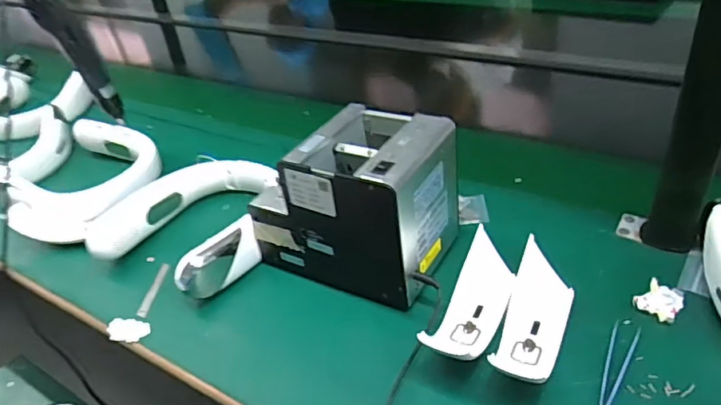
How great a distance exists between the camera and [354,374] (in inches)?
19.86

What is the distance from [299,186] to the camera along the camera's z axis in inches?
19.30

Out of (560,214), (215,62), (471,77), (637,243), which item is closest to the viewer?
(637,243)

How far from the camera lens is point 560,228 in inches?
23.36

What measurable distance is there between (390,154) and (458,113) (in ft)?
6.15

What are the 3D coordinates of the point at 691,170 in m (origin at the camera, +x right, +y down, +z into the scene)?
(0.296, -0.029, 0.475)

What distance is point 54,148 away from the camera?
853 millimetres

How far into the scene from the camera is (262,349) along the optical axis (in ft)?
1.78

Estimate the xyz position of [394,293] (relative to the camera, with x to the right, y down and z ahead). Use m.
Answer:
(0.032, 0.086, 0.506)

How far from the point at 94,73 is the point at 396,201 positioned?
0.55 meters

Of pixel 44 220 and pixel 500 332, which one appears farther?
pixel 44 220

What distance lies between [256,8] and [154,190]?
1820 mm

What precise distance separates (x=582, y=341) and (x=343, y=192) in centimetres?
24.4

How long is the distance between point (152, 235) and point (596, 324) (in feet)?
1.67

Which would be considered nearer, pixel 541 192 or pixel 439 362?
pixel 439 362

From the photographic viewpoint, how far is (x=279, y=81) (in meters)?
2.78

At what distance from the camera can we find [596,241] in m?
0.57

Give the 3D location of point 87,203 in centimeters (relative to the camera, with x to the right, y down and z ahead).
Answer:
(-35.8, 0.1, 70.9)

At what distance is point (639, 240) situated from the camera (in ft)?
1.81

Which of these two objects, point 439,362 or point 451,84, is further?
point 451,84

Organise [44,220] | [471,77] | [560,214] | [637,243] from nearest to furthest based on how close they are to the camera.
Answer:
1. [637,243]
2. [560,214]
3. [44,220]
4. [471,77]

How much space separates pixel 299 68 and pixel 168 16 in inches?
28.94

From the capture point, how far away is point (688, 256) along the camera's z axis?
0.52 metres
